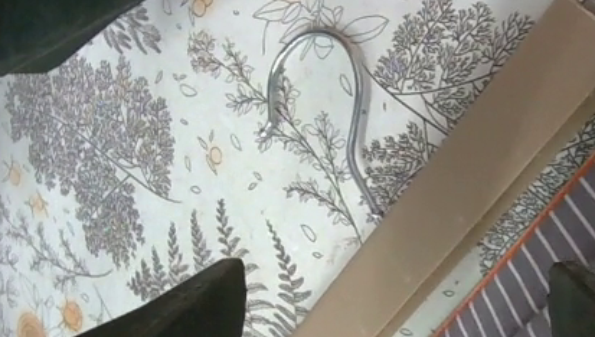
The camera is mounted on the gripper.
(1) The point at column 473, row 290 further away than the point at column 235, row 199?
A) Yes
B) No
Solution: B
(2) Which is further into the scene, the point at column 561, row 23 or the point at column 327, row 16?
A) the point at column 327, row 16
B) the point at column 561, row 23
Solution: A
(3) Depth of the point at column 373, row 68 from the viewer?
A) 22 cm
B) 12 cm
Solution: A
